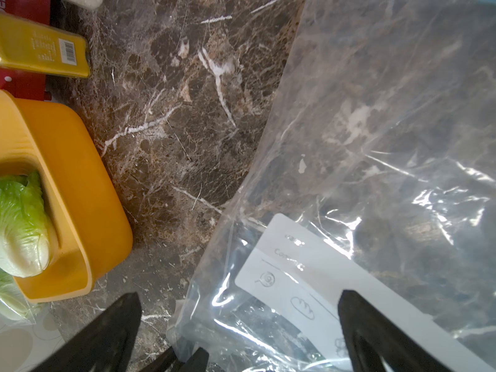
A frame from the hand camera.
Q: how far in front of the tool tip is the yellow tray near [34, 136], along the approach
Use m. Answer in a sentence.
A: In the gripper's forward direction, the gap from the tips to the yellow tray near [34, 136] measures 0.155 meters.
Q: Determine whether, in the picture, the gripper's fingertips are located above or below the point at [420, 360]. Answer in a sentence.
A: In the picture, the gripper's fingertips are above the point at [420, 360].
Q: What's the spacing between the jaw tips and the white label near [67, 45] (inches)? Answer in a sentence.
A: The separation between the fingertips and the white label near [67, 45] measures 11.9 inches.
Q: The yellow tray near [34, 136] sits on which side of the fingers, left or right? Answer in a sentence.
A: The lateral correction needed for the yellow tray near [34, 136] is to the left.
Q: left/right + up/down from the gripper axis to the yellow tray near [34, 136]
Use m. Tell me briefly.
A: It's 0.220 meters to the left and 0.032 meters up.
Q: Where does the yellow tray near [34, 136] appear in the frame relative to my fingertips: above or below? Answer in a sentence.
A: In the frame, the yellow tray near [34, 136] is above the fingertips.
